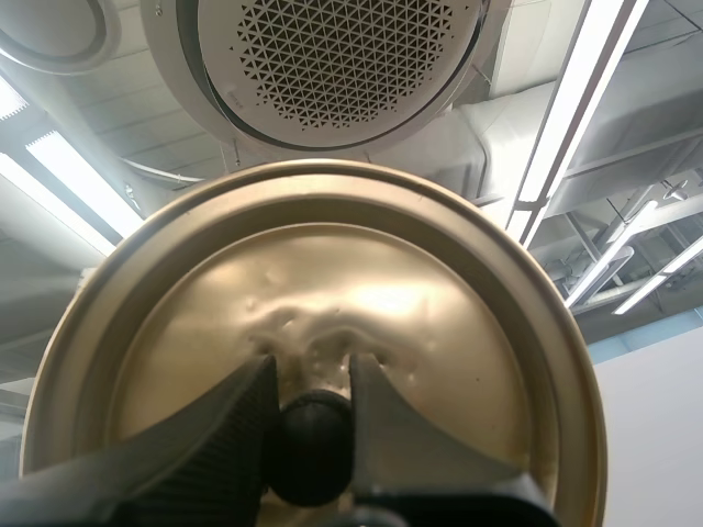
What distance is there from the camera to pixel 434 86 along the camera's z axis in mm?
1244

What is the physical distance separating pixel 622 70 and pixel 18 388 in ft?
11.629

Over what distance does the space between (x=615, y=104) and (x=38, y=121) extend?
76.44 inches

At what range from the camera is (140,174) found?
188.7 centimetres

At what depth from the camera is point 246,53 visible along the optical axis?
1.006m

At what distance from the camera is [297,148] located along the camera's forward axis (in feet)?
4.312

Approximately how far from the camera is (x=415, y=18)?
1.030 m

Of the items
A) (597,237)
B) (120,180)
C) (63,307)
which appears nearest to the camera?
(120,180)

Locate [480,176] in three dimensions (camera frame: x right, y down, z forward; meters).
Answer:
(0.500, -0.355, 1.762)

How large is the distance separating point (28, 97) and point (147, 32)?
15.64 inches

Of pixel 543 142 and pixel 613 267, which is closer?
pixel 543 142

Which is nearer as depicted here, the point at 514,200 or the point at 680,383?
the point at 680,383

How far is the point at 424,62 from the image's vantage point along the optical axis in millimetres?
1156

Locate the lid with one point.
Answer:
[330, 275]

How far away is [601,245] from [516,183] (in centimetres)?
135.8

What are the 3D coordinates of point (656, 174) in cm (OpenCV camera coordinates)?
(146.8, -43.6, 209.0)

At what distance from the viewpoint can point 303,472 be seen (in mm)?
112

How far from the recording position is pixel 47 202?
1.322 metres
